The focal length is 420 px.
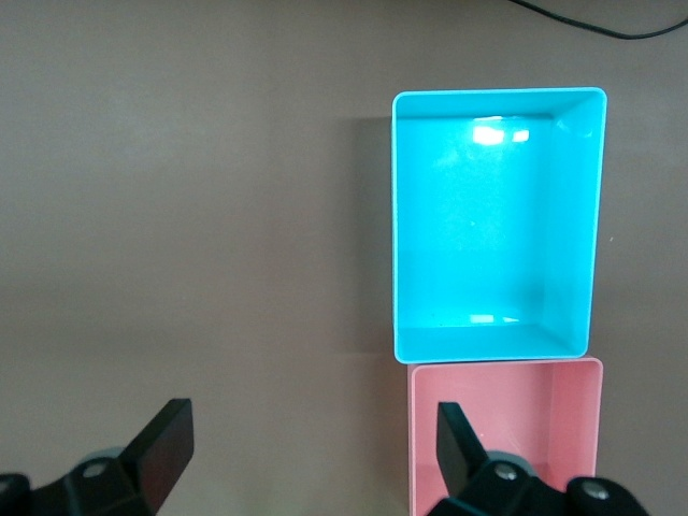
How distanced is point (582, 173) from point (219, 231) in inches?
18.75

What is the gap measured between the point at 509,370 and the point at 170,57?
0.642 metres

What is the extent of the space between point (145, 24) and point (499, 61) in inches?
18.26

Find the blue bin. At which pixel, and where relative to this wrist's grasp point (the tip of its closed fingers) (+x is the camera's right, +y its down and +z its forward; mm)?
(489, 237), offset (212, -92, 421)

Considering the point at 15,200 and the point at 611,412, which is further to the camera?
the point at 611,412

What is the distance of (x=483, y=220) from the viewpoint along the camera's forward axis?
1.904 feet

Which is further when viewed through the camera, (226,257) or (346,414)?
(346,414)

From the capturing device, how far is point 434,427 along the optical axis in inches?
24.77

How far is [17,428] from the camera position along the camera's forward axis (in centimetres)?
62.5

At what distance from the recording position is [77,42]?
21.12 inches

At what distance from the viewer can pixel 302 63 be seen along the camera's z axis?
21.38 inches

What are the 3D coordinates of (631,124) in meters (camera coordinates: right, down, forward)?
(0.387, -0.184, 0.559)

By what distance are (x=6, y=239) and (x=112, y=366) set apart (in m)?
0.229

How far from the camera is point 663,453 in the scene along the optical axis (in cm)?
64.1

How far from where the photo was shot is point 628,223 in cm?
58.1

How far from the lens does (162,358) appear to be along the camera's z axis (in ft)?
2.000

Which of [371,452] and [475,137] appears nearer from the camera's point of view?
[475,137]

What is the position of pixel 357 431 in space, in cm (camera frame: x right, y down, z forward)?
(1.6, 26.2, 63.3)
